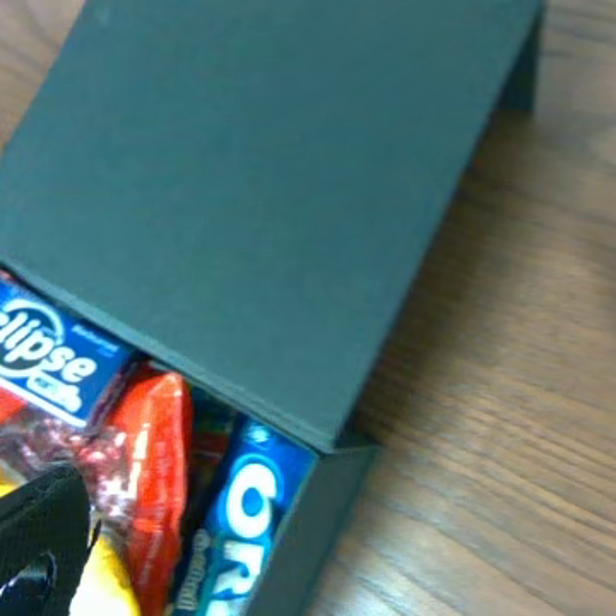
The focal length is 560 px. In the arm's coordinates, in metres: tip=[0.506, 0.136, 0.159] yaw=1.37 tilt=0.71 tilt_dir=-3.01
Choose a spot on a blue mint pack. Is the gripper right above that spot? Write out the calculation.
Blue mint pack: pixel (57, 361)
Spot straight below the gripper: (451, 466)
Offset right in the image ≈ -0.147 m
Offset up in the image ≈ 0.041 m
Image right, in the arm's axes = (cos(yaw), sin(yaw)) = (cos(1.37), sin(1.37)) = (0.199, 0.980)
Image up, in the arm's axes = (-sin(yaw), cos(yaw)) = (-0.980, 0.199)
Move = offset right * image right + offset up * image up = -0.147 * (0.199, 0.980) + 0.041 * (-0.980, 0.199) = (-0.069, -0.136) m
Target = tip + move = (0.506, 0.136) + (-0.069, -0.136) = (0.437, 0.000) m
Length of the move = sqrt((-0.069)^2 + (-0.136)^2) = 0.153 m
Lined up (within 0.02 m)? 0.153 >= 0.02, so no
